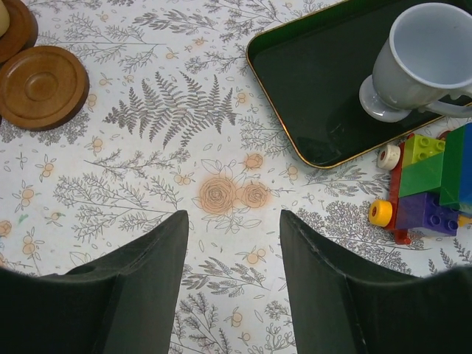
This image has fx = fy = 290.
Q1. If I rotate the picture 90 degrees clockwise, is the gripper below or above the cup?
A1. above

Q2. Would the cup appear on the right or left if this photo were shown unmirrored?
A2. right

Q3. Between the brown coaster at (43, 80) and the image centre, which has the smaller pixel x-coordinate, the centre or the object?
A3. the object

